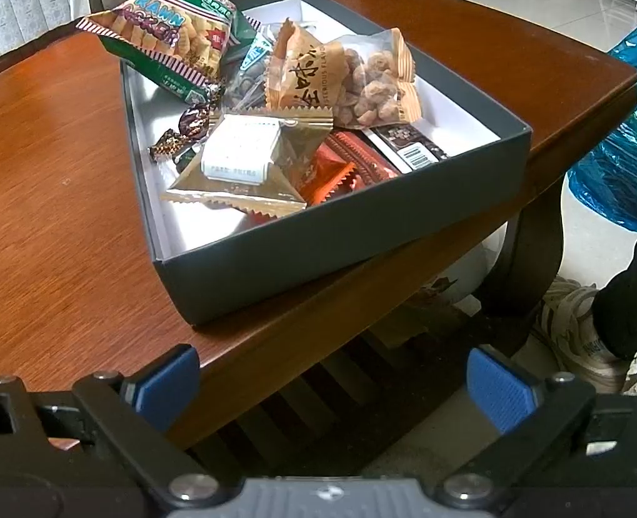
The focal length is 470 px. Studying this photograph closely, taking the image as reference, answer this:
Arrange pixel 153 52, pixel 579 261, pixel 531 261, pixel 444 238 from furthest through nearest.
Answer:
pixel 579 261 → pixel 531 261 → pixel 153 52 → pixel 444 238

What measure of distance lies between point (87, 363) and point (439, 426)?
0.526 m

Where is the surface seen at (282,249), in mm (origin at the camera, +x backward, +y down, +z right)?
(-181, -4, -14)

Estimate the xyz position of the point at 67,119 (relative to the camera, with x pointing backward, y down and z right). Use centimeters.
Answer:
(-34.9, -11.9, -21.8)

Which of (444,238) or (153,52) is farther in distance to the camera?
(153,52)

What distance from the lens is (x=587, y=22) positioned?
1692 millimetres

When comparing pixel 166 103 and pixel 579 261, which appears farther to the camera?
pixel 579 261

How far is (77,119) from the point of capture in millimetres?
346

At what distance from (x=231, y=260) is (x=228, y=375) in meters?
0.052

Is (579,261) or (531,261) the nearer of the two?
(531,261)

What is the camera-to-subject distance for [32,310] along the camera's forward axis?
0.217 meters

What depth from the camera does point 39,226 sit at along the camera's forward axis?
0.262 m

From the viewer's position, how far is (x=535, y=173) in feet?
0.844

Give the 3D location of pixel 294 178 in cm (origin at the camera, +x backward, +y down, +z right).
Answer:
(-20.3, -3.5, -1.1)

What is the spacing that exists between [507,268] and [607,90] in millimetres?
254

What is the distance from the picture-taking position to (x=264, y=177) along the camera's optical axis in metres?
0.188

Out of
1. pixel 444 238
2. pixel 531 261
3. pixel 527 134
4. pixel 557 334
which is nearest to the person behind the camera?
pixel 527 134

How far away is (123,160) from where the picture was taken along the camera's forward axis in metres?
0.297

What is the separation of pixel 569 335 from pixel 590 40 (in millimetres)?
1604

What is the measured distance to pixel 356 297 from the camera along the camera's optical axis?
8.45 inches

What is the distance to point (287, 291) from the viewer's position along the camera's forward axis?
0.203 metres

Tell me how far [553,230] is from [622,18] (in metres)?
2.163

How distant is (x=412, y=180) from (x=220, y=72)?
0.190 meters
